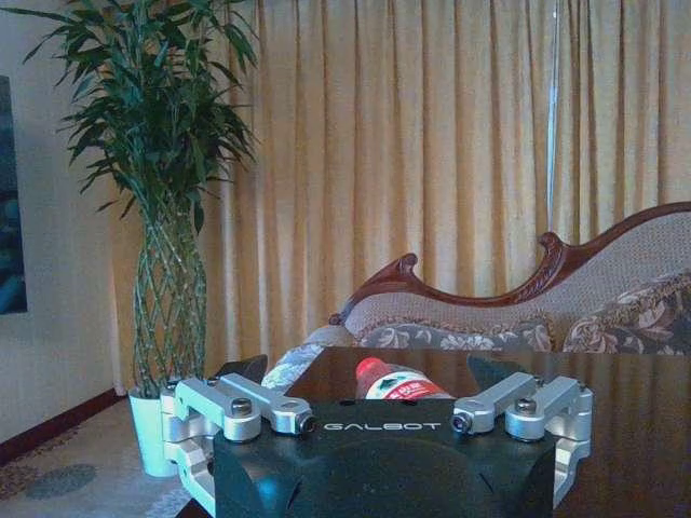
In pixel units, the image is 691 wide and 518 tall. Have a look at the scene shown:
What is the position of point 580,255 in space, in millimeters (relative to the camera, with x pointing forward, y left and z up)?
(1680, -922, 39)

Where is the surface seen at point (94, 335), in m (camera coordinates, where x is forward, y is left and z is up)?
(2.407, 1.452, -0.401)

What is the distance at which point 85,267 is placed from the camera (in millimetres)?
2352

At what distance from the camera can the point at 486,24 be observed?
2.151 m

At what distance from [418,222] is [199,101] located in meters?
1.199

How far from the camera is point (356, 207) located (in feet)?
7.591

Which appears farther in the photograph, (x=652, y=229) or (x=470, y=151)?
(x=470, y=151)

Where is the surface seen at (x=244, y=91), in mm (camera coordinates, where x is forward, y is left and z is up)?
(2357, 580, 971)

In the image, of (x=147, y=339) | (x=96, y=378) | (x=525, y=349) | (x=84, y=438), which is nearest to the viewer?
(x=525, y=349)

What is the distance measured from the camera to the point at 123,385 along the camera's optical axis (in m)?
2.542

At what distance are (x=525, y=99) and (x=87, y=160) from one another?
2.359 m

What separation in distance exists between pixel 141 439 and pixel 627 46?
2887 millimetres

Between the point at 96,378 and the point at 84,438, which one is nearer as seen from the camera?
the point at 84,438

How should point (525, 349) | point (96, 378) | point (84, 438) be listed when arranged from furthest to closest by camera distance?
point (96, 378) → point (84, 438) → point (525, 349)

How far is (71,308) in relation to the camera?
225.8 centimetres

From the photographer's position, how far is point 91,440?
6.751 feet

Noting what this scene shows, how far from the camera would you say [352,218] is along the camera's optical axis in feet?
7.609

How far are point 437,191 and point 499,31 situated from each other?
0.860 m

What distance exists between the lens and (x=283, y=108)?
7.660 ft

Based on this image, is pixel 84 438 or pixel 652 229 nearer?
pixel 652 229

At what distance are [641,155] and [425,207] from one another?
1089mm

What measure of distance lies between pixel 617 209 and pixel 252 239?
193.3 cm

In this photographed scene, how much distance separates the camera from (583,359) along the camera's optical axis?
550mm
